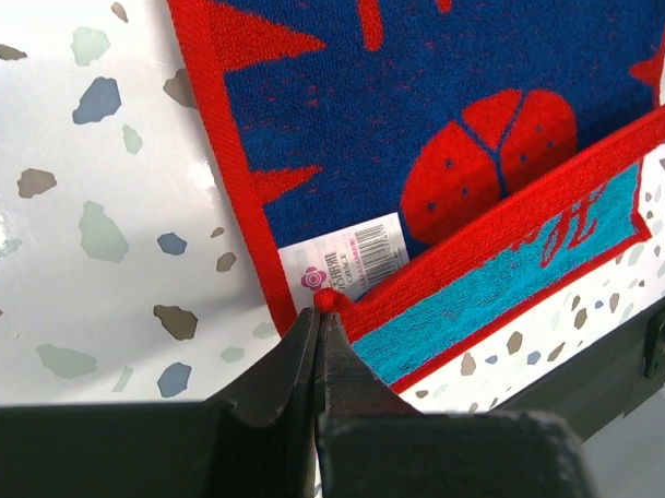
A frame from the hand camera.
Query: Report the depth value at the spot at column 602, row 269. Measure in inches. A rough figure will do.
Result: Depth: 12 inches.
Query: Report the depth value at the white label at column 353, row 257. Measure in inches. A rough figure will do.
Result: Depth: 7 inches.
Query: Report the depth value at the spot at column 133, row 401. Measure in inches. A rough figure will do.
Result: Depth: 7 inches.
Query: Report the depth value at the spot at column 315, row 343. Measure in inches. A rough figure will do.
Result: Depth: 4 inches.
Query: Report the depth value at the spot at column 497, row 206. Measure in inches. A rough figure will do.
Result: Depth: 7 inches.
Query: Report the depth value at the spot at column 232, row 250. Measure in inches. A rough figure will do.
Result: Depth: 6 inches.
